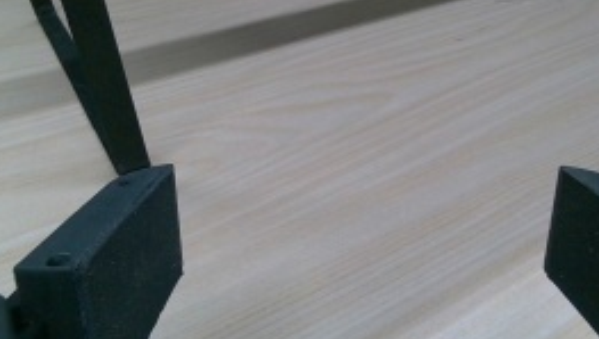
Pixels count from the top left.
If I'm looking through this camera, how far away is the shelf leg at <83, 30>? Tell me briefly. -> Estimated at 16.7 centimetres.
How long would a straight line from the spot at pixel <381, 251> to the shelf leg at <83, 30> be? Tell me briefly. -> Close to 13.1 centimetres.
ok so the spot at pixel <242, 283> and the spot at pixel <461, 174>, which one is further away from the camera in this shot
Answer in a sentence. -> That would be the spot at pixel <461, 174>.
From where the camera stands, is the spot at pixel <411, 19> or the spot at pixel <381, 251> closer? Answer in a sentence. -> Pretty sure it's the spot at pixel <381, 251>.
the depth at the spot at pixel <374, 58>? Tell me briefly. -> Approximately 31.1 centimetres.
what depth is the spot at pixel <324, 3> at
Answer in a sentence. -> It's about 38.6 centimetres away.
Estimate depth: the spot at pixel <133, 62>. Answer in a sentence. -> Its depth is about 31.1 centimetres.
